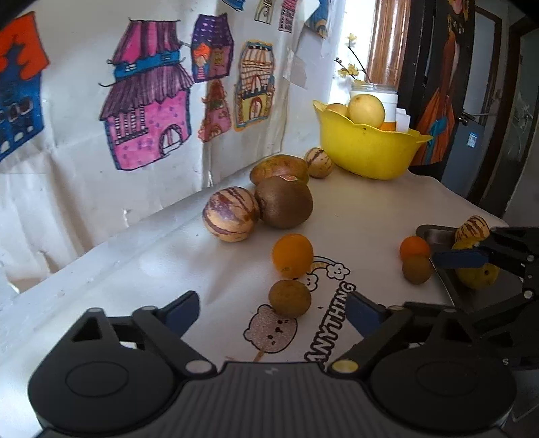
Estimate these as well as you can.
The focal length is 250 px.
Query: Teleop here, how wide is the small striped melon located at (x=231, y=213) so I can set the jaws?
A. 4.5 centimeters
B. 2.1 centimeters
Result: A.
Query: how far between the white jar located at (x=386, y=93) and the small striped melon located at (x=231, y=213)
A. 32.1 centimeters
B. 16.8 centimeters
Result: A.
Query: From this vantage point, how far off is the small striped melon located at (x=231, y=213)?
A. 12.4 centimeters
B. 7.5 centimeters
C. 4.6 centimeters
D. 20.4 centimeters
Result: D.
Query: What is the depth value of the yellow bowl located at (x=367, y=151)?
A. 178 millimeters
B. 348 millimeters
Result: B.
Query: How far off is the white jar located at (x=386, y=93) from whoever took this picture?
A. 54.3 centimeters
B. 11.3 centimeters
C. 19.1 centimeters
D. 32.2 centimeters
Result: D.
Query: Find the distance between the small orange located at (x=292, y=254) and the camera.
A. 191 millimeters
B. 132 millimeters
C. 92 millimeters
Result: A.
